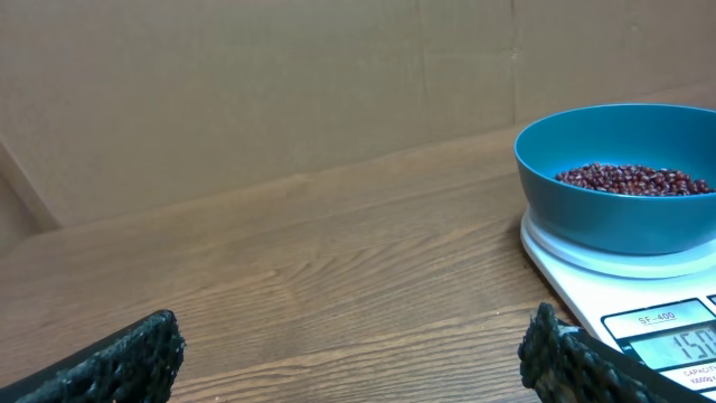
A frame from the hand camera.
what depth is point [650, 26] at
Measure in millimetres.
Roughly 572mm.

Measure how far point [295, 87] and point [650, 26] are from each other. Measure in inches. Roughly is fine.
Roughly 22in.

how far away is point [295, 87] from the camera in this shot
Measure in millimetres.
Roughly 559mm.

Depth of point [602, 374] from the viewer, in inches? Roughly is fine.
Roughly 3in.

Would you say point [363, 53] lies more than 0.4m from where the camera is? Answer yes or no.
Yes.

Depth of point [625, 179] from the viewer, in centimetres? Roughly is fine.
Roughly 33cm.

